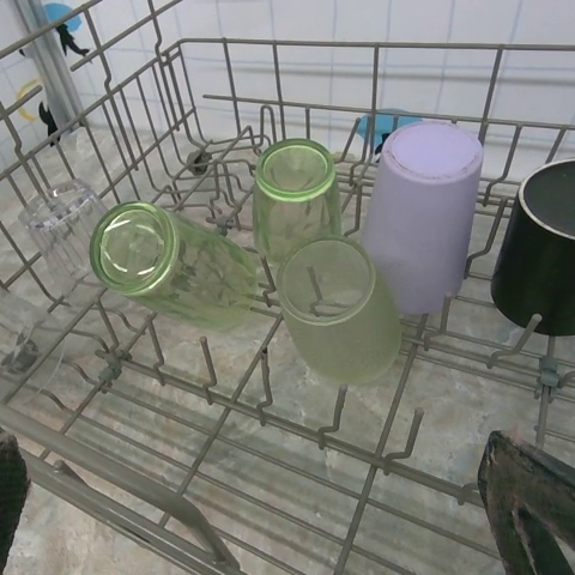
**Question:** Would the black mug be in the half of this photo touching the neighbouring image if the neighbour went on the right?
**Answer:** Yes.

**Question:** If a caption for this image read 'the lilac cup is on the left, the black mug is on the right', would the caption contain an error?
**Answer:** No.

**Question:** In the camera image, with column numbers increasing leftward, does the lilac cup have a larger or smaller column number than the gripper?
**Answer:** Smaller.

